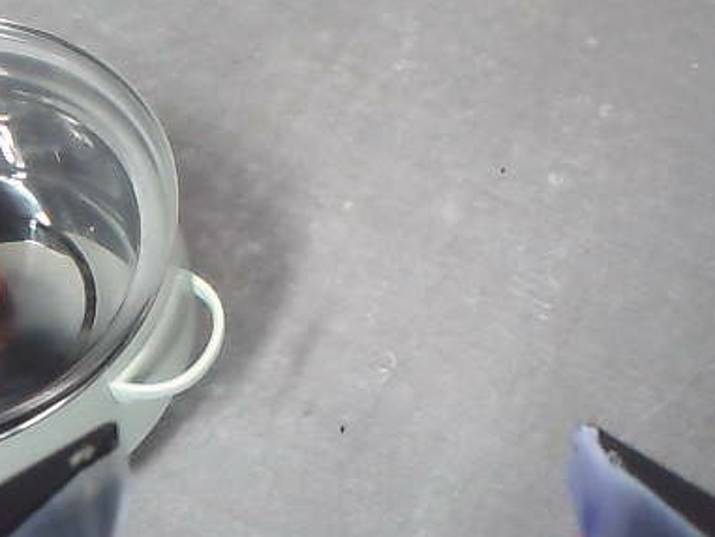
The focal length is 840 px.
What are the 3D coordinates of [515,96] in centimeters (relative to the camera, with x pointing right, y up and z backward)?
(12.4, 13.5, -66.9)

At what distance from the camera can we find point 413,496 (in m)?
0.511

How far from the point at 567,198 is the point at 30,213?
0.371 meters

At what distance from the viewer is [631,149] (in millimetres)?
654

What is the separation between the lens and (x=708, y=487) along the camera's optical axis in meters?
0.531

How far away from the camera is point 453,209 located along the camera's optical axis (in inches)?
24.15

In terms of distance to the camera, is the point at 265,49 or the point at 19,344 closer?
the point at 19,344

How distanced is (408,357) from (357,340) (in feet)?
0.115

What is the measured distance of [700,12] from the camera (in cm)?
73.3

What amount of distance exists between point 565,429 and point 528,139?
22.9 cm

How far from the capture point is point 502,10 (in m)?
0.712

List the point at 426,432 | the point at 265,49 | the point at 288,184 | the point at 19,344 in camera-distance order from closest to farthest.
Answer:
the point at 19,344 → the point at 426,432 → the point at 288,184 → the point at 265,49

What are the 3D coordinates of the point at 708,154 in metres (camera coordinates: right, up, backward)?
(0.271, 0.088, -0.659)

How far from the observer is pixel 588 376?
0.560 meters

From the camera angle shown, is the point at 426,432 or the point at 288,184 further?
the point at 288,184

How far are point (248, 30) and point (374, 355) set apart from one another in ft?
0.955

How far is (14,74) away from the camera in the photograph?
454mm

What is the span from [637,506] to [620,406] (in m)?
0.469

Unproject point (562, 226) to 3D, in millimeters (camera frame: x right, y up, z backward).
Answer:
(148, 31, -615)

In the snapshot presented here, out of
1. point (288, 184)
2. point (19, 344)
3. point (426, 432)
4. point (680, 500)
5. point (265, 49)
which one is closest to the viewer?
point (680, 500)

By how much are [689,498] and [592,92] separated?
0.616 meters

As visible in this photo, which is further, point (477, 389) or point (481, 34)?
point (481, 34)

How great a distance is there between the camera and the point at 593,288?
593mm
